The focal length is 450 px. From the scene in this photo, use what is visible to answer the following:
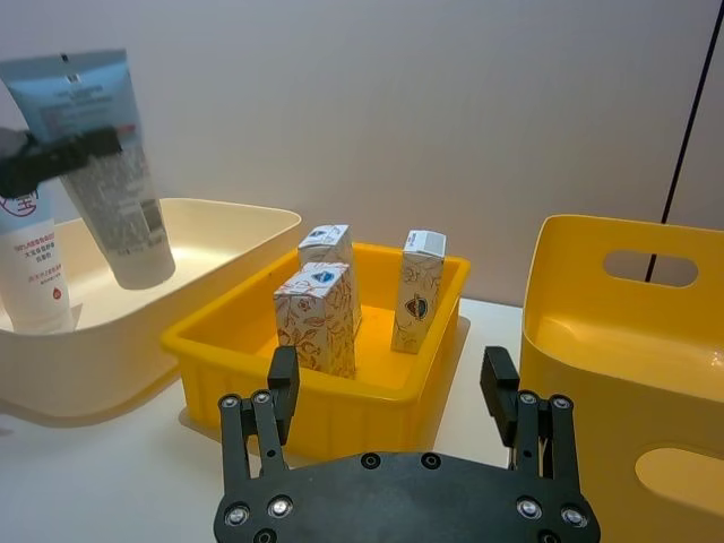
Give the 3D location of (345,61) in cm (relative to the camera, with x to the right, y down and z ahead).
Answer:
(-2.0, -23.1, 48.7)

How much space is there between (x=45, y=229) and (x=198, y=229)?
23.9cm

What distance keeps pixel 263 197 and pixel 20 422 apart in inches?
14.17

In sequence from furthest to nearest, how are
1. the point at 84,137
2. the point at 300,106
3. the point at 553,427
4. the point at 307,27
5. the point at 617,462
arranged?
the point at 300,106
the point at 307,27
the point at 84,137
the point at 617,462
the point at 553,427

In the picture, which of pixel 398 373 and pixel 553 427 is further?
pixel 398 373

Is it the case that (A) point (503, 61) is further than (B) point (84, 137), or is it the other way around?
(A) point (503, 61)

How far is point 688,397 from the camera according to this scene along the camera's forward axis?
0.579 ft

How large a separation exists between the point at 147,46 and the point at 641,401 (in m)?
0.65

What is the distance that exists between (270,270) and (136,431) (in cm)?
16.9

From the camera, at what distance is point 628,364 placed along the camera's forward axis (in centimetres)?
40.9

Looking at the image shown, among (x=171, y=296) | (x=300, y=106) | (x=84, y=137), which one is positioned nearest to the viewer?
(x=84, y=137)

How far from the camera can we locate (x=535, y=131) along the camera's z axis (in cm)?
44.5

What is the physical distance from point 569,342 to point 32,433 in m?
0.46

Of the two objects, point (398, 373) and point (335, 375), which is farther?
point (398, 373)

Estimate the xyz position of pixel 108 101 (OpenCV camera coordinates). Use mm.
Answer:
(-174, -116, 300)

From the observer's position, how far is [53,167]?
0.893ft

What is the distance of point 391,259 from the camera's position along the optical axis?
1.536 feet

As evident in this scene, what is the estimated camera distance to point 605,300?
0.45 metres

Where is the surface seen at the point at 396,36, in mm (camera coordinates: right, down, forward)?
(34, -244, 459)

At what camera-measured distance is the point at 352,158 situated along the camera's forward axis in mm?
525

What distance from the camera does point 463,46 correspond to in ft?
1.45

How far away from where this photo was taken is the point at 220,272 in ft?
1.31

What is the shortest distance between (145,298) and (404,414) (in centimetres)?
38.4
